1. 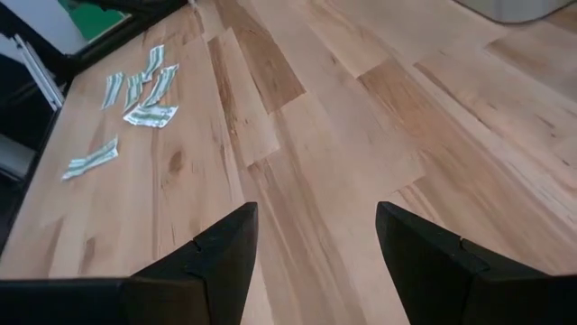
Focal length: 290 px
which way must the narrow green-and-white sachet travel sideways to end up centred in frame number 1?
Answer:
right
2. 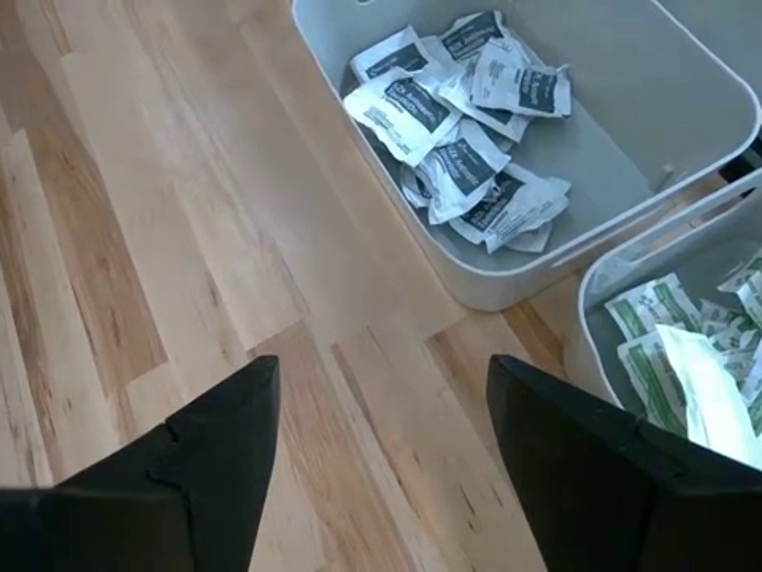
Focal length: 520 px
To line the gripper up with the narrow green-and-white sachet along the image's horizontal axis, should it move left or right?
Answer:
right
